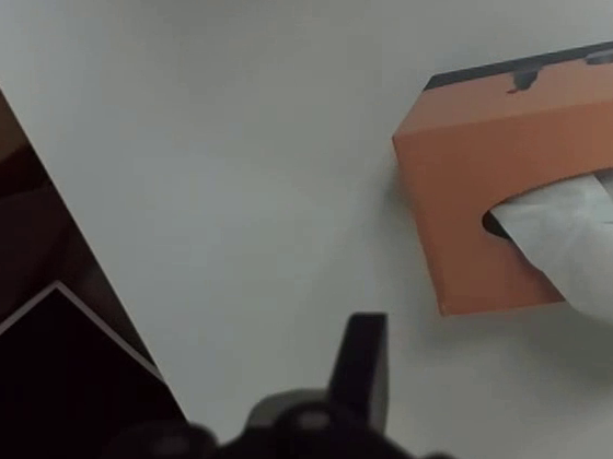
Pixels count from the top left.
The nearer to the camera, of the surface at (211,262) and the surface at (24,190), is the surface at (211,262).
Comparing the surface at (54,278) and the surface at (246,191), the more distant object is the surface at (54,278).
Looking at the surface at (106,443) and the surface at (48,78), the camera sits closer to the surface at (48,78).
